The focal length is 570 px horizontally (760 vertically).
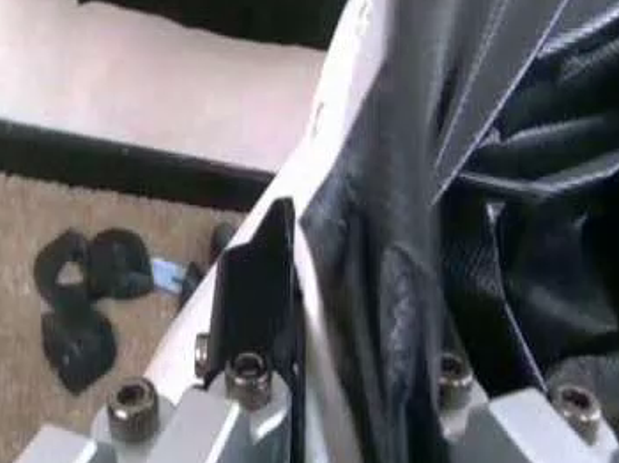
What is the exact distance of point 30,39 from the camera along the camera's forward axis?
44.2 cm

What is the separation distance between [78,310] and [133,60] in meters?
0.18

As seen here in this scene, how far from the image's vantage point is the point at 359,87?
110 mm

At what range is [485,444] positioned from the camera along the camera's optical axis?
8.0 cm

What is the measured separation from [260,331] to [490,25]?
2.51 inches

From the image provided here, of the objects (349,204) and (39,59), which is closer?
(349,204)

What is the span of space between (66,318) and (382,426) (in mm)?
468

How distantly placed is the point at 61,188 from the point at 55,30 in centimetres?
14.3

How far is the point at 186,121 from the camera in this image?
1.785ft

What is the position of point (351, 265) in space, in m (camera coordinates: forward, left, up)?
(0.105, -0.008, -0.005)

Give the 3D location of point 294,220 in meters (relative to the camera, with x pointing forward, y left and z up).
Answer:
(0.113, 0.003, 0.002)

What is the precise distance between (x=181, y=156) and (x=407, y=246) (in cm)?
50.1

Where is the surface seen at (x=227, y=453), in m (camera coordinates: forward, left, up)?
(0.074, 0.011, -0.022)

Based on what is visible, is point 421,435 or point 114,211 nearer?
point 421,435

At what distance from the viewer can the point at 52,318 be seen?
49.3 cm

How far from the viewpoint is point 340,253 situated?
107 millimetres

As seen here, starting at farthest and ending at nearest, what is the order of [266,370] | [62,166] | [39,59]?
[62,166], [39,59], [266,370]

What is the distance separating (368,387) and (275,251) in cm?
2.6

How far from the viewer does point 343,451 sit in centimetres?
10.0

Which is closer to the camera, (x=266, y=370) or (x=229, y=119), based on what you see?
(x=266, y=370)

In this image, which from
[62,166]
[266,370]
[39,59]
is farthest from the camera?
[62,166]

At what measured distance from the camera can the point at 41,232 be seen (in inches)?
20.47

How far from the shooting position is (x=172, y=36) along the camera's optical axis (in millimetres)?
476
